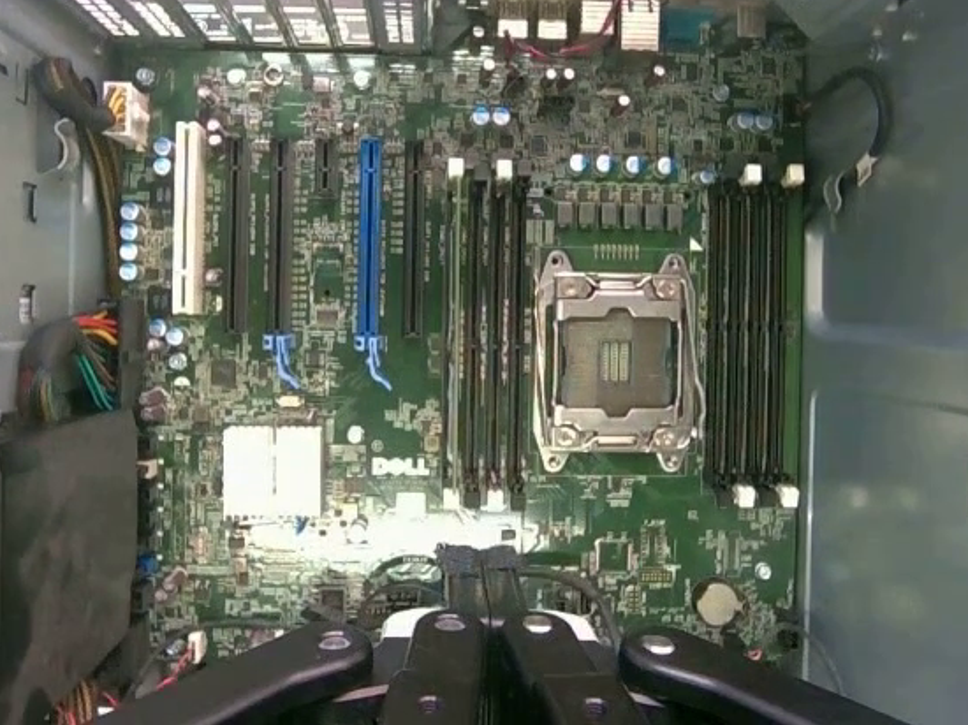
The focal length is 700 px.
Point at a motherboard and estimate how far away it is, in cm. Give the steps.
Pixel: (474, 300)
Endpoints: (150, 334), (798, 342)
Size in the image = √((798 − 150)² + (342 − 334)²) = 648 px
Actual size ≈ 30.9 cm
Depth = focal length × actual size / size in the image = 700 × 30.9 / 648 = 33.4 cm
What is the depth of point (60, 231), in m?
0.288
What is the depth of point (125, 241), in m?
0.320
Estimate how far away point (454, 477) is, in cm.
32.8
